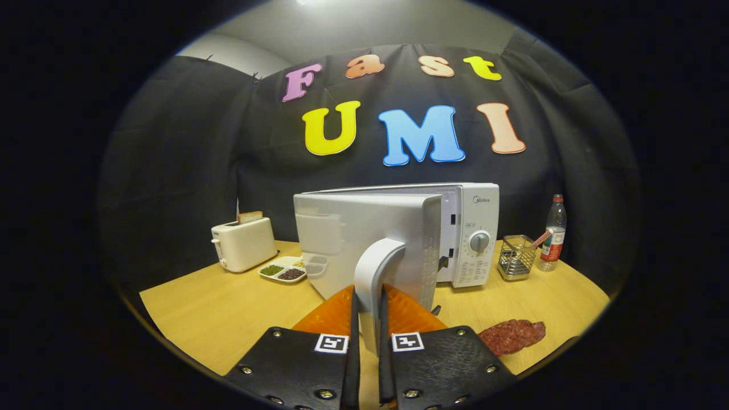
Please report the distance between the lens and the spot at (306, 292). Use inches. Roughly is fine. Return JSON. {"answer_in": 14}
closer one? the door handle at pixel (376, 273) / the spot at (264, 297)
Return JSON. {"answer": "door handle at pixel (376, 273)"}
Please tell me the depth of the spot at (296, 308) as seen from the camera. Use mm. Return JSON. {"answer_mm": 294}
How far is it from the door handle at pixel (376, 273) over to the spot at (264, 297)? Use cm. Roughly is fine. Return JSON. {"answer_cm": 37}
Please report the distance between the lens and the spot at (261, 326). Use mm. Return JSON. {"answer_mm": 228}
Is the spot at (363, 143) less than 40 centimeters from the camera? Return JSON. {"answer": false}
